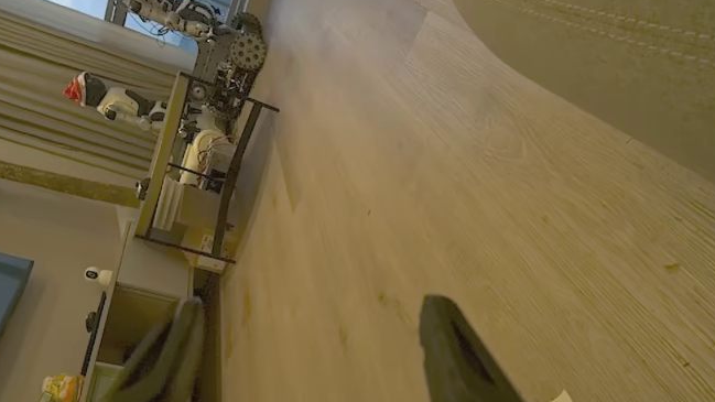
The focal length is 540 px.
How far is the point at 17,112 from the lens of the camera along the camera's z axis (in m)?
3.463

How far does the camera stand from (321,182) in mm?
1674

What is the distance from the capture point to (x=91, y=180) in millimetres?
2878

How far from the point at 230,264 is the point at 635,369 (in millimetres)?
2202

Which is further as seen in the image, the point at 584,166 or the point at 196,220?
the point at 196,220

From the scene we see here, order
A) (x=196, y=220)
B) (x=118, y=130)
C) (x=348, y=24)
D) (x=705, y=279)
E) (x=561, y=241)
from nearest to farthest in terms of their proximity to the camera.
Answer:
(x=705, y=279), (x=561, y=241), (x=348, y=24), (x=196, y=220), (x=118, y=130)

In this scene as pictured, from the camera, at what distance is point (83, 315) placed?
99.16 inches

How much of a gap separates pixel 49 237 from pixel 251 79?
58.39 inches

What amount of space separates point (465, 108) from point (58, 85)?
3.270m

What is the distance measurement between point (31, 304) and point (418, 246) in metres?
2.220

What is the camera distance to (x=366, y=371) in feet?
3.597

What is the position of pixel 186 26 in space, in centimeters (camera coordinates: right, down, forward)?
(-99.5, -100.8, 318.7)

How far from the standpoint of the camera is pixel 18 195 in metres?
3.116

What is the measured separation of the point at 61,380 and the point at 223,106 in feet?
6.689

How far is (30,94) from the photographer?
344.3 centimetres

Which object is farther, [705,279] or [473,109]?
[473,109]

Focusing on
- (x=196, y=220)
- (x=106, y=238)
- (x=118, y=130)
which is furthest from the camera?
(x=118, y=130)

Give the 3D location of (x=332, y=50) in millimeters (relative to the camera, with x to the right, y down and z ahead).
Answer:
(-91, -520, 1948)

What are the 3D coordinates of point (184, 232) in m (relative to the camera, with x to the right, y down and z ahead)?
(-0.781, 0.150, 2.432)

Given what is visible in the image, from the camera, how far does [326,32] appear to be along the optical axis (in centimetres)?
209.6

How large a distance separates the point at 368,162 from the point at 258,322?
0.835 meters

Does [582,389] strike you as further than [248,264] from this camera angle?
No

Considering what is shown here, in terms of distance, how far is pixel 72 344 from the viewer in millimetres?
2358
